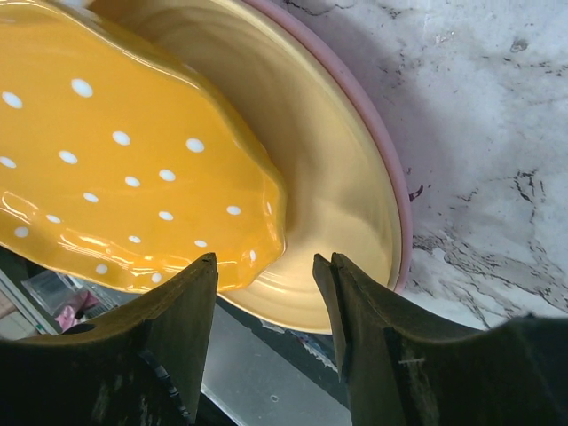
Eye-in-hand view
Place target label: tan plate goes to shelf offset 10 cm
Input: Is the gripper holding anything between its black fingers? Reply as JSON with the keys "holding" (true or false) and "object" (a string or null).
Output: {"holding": false, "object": null}
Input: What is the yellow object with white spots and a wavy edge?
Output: A wavy-edged dish
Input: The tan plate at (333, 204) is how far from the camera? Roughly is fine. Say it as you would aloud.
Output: Seventeen centimetres
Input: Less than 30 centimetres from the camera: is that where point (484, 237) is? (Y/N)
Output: Y
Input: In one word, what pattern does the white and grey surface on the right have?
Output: Marbled
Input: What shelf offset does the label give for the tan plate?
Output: The label gives a shelf offset of 10 cm for the tan plate.
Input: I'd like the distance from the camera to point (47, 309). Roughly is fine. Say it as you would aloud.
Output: Sixty-eight centimetres
